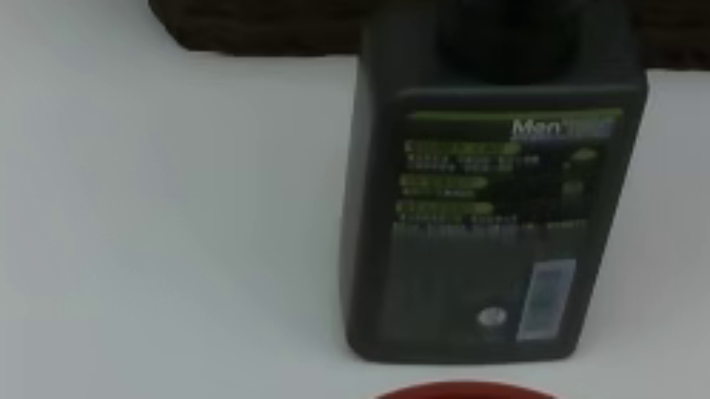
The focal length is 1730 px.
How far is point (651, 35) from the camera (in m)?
0.54
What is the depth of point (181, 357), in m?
0.48
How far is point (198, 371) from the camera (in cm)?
47.5
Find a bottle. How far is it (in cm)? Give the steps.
Position in the image: (503, 89)
Edges: (353, 112), (634, 138)
Size in pixels = sqrt((634 - 353)**2 + (138 - 112)**2) = 282 px
True size ~ 6.7 cm
Distance = focal length * true size / size in pixels = 1730 * 6.7 / 282 = 41.1 cm
